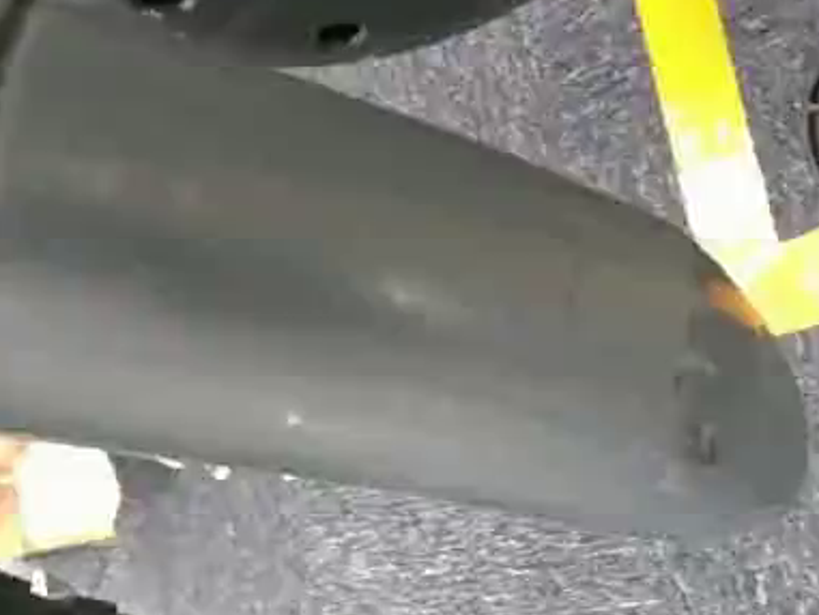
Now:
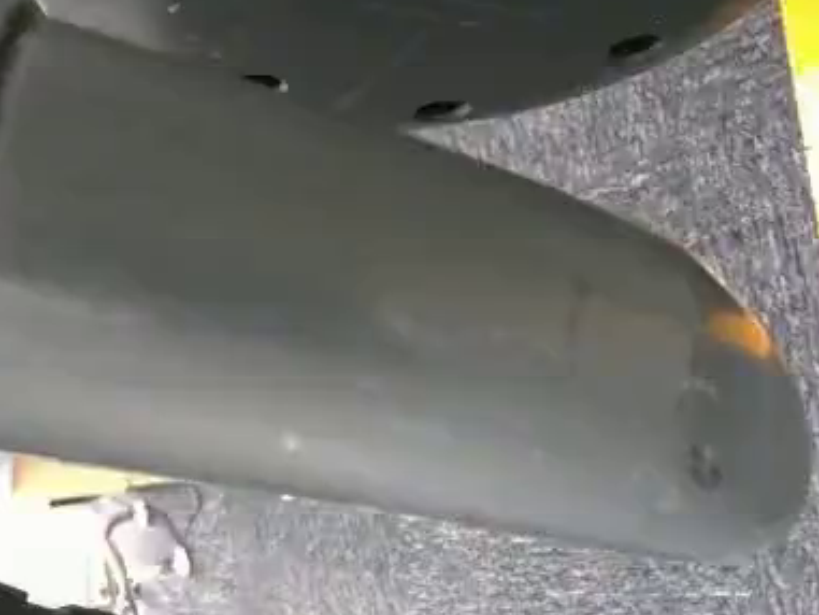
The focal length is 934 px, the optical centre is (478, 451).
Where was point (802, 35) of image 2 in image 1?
[668, 72]
